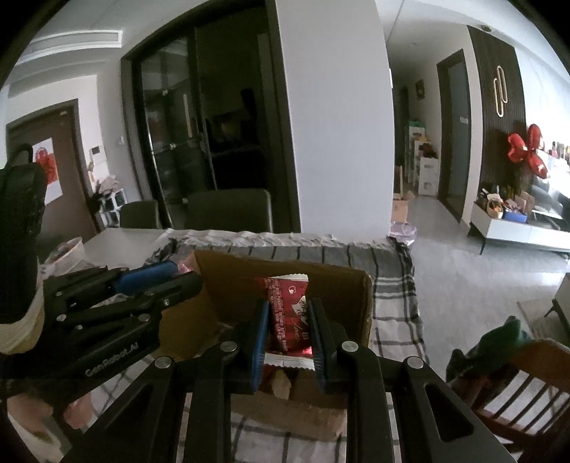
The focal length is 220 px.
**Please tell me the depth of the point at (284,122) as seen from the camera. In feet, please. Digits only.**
3.7

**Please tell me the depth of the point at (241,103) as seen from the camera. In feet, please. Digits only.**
4.3

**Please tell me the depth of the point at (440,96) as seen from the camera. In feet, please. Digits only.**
6.5

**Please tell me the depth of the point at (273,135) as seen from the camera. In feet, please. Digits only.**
4.5

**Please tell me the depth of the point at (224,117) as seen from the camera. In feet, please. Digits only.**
4.5

